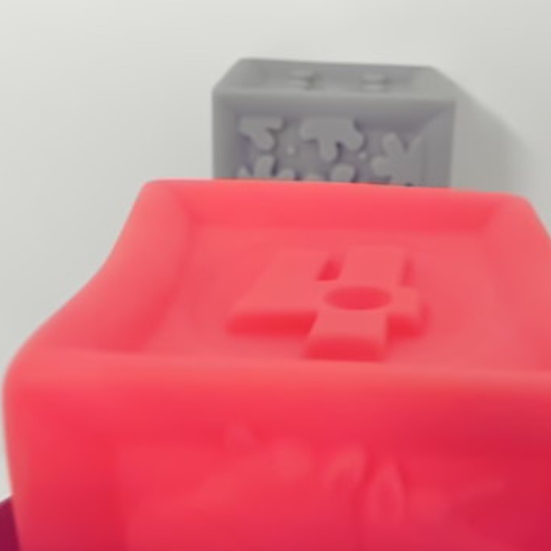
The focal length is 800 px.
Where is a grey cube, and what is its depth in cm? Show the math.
Pixel: (292, 118)
Edges: (215, 117), (452, 126)
Apparent size = √((452 − 215)² + (126 − 117)²) = 237 px
Actual size ≈ 5.2 cm
Distance from the camera = focal length × actual size / apparent size = 800 × 5.2 / 237 = 17.6 cm
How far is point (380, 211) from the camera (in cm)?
10.6
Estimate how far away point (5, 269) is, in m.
0.240
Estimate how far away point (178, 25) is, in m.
0.220
